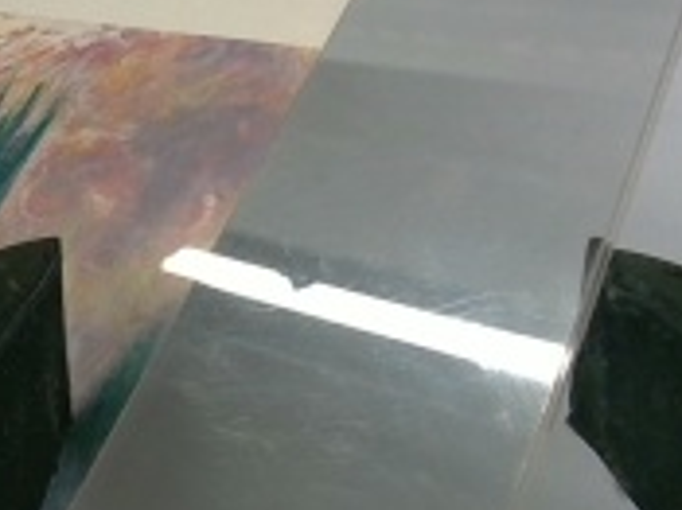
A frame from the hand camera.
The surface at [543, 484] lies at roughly 15.3 centimetres from the camera.
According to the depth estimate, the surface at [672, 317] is 8.1 centimetres from the camera.
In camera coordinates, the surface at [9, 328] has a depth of 7.3 centimetres.
